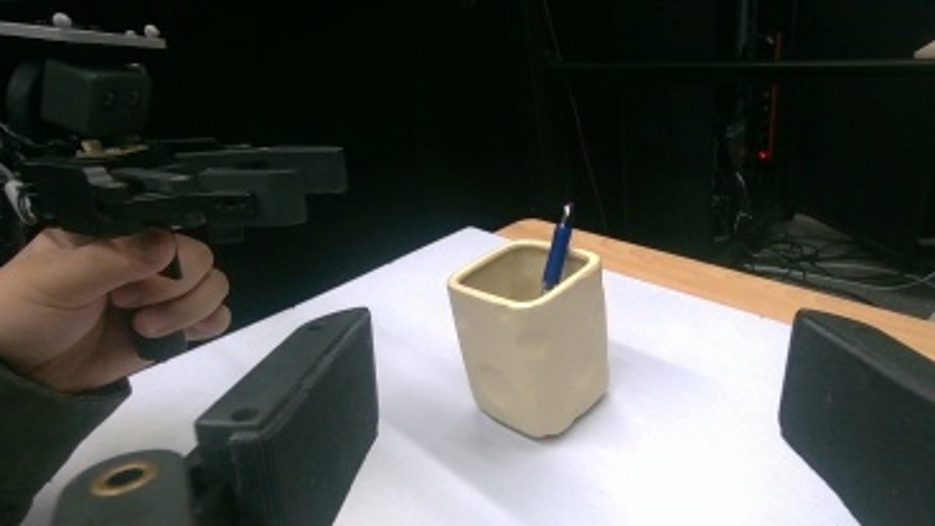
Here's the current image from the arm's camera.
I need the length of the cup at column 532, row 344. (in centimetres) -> Maybe 13.7 centimetres.
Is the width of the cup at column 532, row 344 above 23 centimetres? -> No
